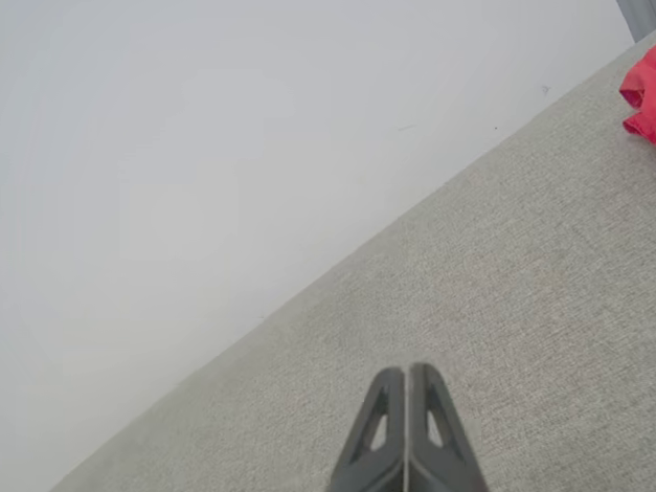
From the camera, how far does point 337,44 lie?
570mm

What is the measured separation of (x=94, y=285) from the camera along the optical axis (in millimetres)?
696

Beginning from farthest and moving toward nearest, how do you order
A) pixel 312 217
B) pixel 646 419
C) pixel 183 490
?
pixel 312 217 > pixel 183 490 > pixel 646 419

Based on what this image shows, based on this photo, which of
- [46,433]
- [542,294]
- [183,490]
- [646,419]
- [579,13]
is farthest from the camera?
[46,433]

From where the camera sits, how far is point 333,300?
39.6cm

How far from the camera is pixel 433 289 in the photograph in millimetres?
306

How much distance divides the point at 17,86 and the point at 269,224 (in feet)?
0.966

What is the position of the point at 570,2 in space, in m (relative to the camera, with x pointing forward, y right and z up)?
(0.533, 0.252, 0.254)

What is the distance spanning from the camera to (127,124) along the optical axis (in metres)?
0.613

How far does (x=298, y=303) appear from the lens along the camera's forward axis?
1.481ft

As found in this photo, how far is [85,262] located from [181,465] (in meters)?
0.385

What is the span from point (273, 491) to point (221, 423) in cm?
11.2

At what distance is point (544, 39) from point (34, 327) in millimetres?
720

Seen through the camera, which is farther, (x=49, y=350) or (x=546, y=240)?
(x=49, y=350)

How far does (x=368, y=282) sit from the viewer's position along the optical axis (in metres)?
0.374

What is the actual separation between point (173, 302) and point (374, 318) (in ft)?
1.447

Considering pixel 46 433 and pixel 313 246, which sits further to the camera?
pixel 46 433

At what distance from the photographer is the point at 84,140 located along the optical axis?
2.035 ft

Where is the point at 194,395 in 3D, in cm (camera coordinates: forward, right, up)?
(46.8, -11.8, -13.2)

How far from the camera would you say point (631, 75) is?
26.6 cm

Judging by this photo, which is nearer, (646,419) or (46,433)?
(646,419)

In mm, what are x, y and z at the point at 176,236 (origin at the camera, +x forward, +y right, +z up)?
(667, -183, 10)

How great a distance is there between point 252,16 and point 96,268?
14.09 inches
